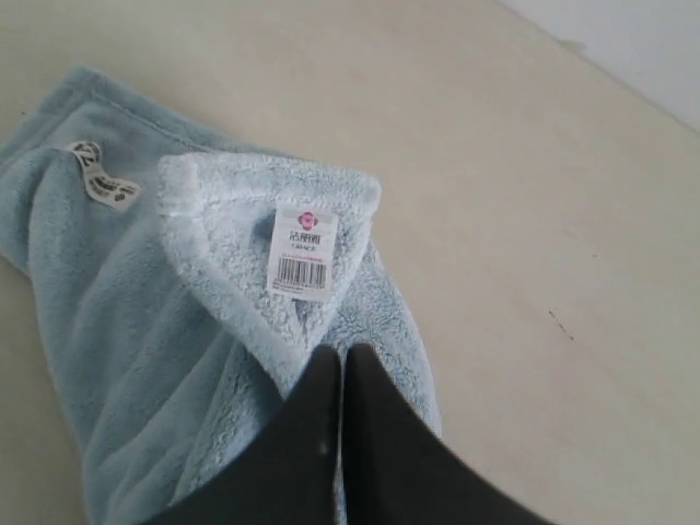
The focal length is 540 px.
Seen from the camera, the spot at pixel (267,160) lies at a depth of 24.6 centimetres.
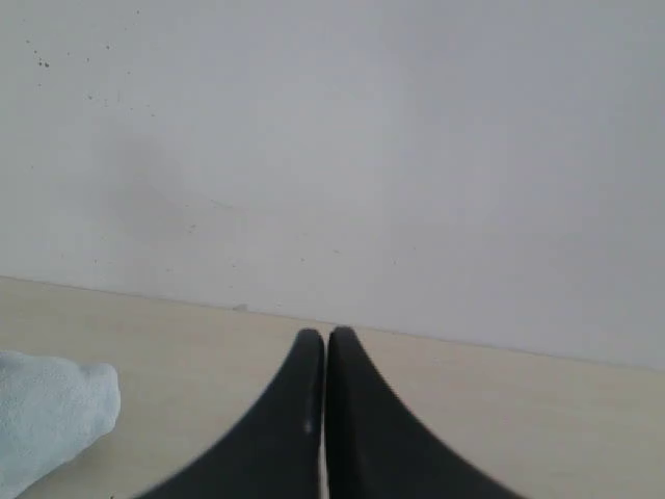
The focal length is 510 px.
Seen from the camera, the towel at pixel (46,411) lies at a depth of 37.0 centimetres.
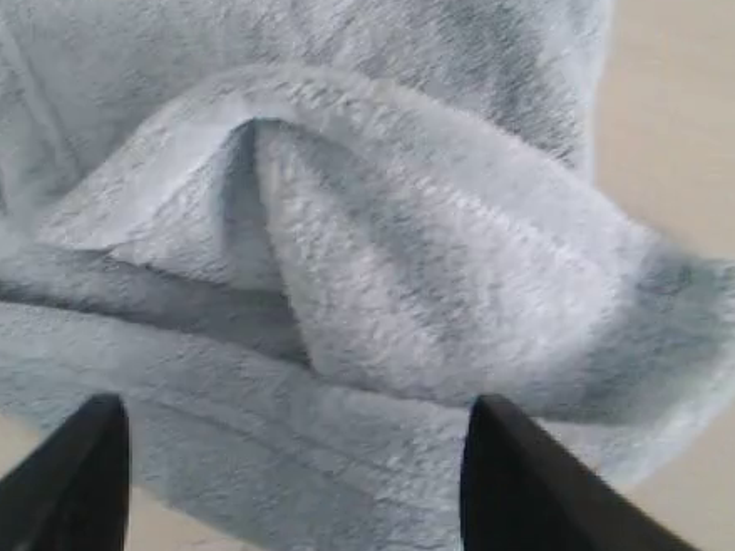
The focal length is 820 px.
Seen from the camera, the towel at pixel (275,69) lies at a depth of 20.5 centimetres.
